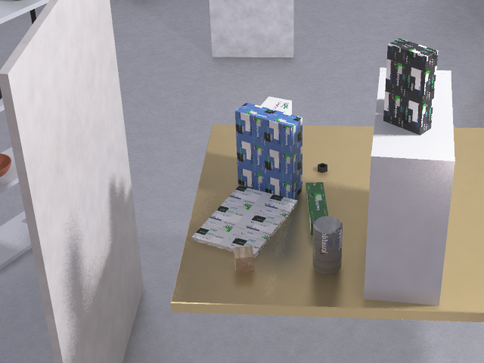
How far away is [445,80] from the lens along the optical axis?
2.063 metres

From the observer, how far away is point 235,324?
288.7 cm

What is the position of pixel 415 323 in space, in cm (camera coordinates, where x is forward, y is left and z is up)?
(286.2, -54.7, -44.7)

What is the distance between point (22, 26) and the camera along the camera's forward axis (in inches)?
196.42

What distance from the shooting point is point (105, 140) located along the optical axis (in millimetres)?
2492

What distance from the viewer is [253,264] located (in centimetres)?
207.7

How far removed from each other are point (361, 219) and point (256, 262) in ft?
1.007

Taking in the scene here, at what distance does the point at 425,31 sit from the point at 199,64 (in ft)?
3.986

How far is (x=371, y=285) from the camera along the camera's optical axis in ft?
6.465

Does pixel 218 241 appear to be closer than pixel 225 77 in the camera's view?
Yes

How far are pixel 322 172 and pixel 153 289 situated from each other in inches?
34.94

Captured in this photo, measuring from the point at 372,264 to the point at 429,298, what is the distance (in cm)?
15.0

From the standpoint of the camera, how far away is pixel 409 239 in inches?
74.33

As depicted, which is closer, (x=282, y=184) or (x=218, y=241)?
(x=218, y=241)

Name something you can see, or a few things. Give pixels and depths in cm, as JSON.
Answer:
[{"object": "box", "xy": [315, 202], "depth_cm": 225.7}]

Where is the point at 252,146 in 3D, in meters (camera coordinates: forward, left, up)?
(2.309, -0.026, 0.089)

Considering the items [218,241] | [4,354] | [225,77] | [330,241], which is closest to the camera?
[330,241]

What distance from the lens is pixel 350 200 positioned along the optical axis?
231.9 cm
